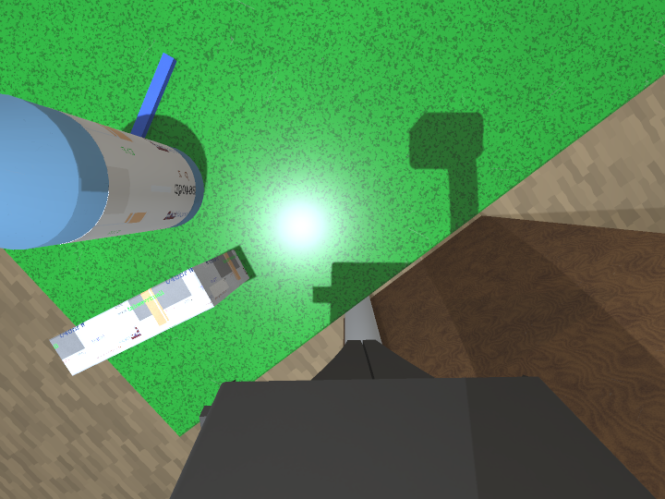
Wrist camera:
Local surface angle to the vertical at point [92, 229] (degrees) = 0
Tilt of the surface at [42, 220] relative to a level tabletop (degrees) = 59
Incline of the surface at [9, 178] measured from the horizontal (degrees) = 59
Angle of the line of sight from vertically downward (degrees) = 9
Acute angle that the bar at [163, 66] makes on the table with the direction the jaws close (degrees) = 61
